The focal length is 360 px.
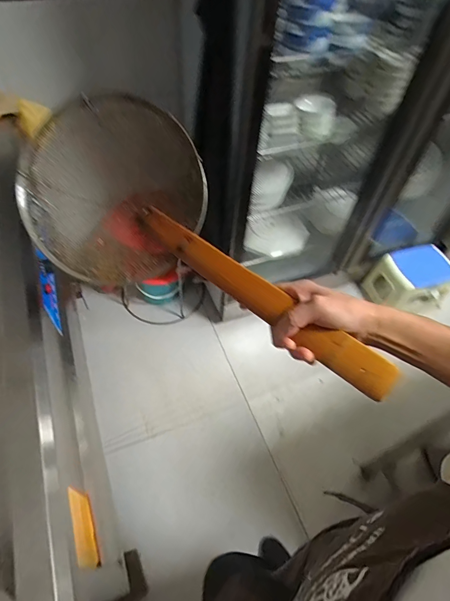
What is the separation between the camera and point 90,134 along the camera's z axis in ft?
1.712

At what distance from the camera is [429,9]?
3.022 ft

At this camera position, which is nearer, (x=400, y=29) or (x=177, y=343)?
(x=400, y=29)

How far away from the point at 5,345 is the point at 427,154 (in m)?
1.596

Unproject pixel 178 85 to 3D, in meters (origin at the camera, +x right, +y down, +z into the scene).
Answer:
(-0.148, -0.682, 1.158)

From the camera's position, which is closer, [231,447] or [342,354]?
[342,354]

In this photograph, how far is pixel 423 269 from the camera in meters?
1.526

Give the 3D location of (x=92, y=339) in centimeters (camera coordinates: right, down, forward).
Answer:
(-50.8, 14.9, 139.9)

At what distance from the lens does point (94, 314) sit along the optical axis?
1.428 m

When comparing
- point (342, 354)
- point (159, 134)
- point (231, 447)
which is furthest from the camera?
point (231, 447)

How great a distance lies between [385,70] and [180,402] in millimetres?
1252

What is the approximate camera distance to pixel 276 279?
59.24 inches

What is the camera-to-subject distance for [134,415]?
4.281 ft

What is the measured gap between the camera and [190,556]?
3.594 feet

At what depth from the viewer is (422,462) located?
1.013 m

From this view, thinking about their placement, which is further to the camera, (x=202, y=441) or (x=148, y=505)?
(x=202, y=441)

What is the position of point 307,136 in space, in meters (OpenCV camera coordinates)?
(0.241, -0.481, 1.072)

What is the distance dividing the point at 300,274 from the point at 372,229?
1.298 feet

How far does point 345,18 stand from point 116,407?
4.258 ft

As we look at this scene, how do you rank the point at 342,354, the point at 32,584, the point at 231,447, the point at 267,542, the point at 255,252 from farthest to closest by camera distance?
the point at 255,252, the point at 231,447, the point at 267,542, the point at 32,584, the point at 342,354

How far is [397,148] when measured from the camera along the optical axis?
139.6cm

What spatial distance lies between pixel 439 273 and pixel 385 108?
72.2 cm

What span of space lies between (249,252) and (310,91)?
1.872ft
